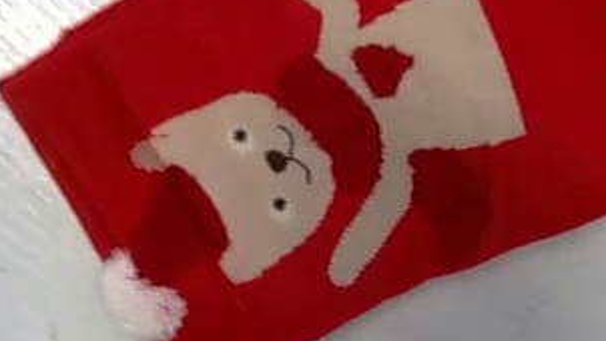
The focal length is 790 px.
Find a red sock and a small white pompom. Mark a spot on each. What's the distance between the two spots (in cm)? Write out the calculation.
Red sock: pixel (506, 59), depth ~ 16.0 cm
Small white pompom: pixel (141, 299), depth ~ 17.5 cm
Gap across the image ~ 9.1 cm
Depth gap = 17.5 - 16.0 = 1.5 cm
Straight-line distance = sqrt(gap across the image**2 + depth gap**2) = sqrt(9.1**2 + 1.5**2) = 9.2 cm
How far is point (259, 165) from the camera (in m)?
0.170
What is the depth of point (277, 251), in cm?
17.4
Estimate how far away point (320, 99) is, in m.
0.164
